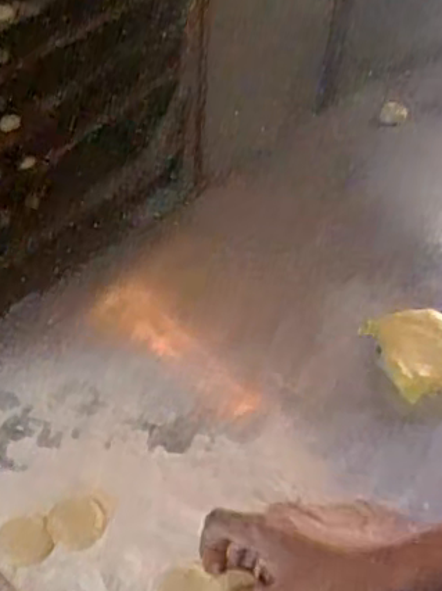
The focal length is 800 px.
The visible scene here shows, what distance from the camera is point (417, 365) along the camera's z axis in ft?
2.832

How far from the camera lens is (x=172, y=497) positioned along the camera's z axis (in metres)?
0.739

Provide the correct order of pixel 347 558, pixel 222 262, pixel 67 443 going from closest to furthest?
pixel 347 558 → pixel 67 443 → pixel 222 262

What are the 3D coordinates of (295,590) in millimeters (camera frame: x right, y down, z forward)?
(55, 223, 604)

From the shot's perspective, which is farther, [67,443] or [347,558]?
[67,443]

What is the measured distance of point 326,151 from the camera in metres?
1.126

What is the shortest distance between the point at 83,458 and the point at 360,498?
27.1 cm

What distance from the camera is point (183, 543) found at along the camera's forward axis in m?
0.698

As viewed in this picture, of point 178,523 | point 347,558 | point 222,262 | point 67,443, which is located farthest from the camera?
point 222,262

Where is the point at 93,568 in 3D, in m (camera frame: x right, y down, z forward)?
(-0.112, 0.240, 0.682)

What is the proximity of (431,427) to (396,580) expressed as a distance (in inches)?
11.54

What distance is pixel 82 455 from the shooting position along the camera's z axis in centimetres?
77.8

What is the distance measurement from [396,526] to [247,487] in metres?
0.142

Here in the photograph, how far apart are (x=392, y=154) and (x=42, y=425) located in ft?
2.209

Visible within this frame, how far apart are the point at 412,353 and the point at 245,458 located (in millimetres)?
221

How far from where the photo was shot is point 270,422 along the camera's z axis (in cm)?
82.3

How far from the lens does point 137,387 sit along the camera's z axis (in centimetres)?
85.0

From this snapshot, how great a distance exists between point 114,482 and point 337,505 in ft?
0.699

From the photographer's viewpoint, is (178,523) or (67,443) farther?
(67,443)

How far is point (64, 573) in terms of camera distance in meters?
0.677

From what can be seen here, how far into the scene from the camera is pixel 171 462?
2.540 ft

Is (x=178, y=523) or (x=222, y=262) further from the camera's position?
(x=222, y=262)

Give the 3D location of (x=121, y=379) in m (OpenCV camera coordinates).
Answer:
(-0.110, 0.092, 0.859)
